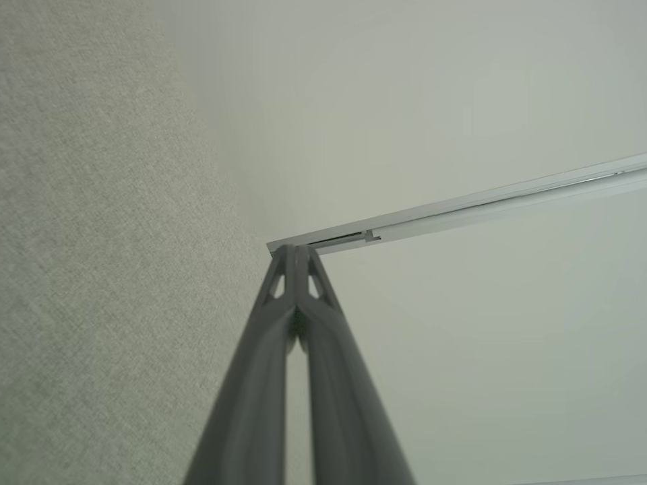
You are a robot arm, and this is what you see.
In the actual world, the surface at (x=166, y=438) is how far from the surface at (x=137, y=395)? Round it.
~4 cm.
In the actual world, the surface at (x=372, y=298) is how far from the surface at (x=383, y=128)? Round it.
~42 cm.
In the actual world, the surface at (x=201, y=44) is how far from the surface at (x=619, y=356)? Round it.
~123 cm.
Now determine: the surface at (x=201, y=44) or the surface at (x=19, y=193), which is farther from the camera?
The surface at (x=201, y=44).
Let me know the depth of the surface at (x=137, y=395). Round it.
~18 cm.
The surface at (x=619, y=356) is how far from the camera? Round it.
~87 cm.
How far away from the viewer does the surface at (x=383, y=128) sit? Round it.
~65 cm.
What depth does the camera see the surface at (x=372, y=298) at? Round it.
~86 cm.
